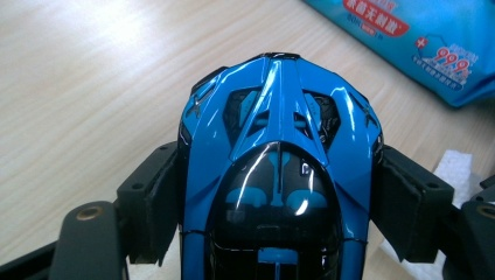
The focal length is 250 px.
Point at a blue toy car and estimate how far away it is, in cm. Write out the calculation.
Location: (279, 145)
Edges: (180, 167), (373, 165)
Span in the image = sqrt((373 - 180)**2 + (167 - 165)**2) = 193 px
Actual span ~ 5.9 cm
Depth = focal length * actual span / span in the image = 250 * 5.9 / 193 = 7.6 cm
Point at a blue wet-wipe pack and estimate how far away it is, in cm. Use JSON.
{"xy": [432, 36], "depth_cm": 17.8}
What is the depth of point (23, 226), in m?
0.14
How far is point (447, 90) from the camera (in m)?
0.18
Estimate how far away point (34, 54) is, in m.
0.20
